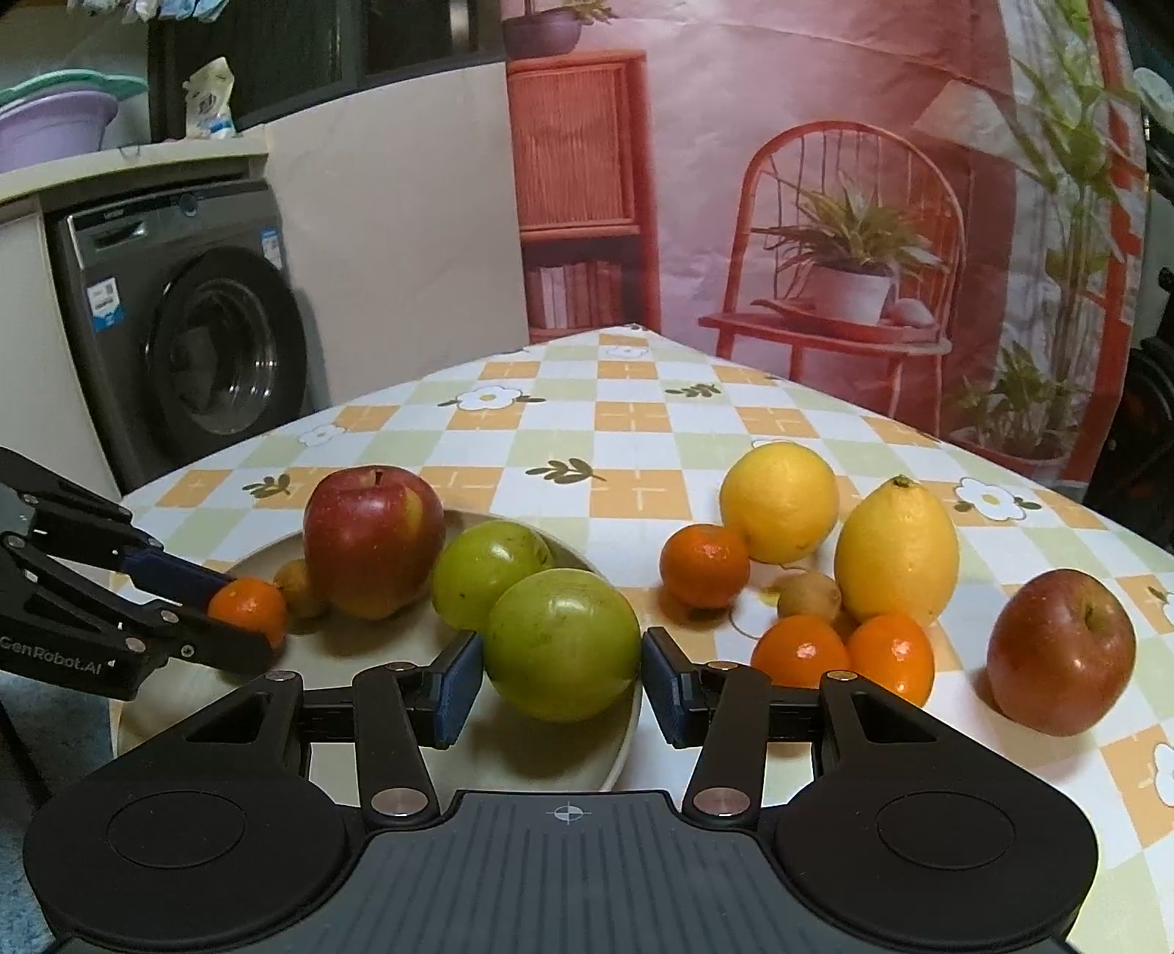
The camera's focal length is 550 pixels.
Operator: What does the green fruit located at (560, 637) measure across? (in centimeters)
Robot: 3.9 cm
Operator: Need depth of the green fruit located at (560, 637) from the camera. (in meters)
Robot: 0.129 m
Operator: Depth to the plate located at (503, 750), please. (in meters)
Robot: 0.168 m
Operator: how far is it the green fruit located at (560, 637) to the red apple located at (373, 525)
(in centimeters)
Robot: 9.7 cm
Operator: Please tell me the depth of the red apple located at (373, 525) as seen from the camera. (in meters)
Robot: 0.192 m
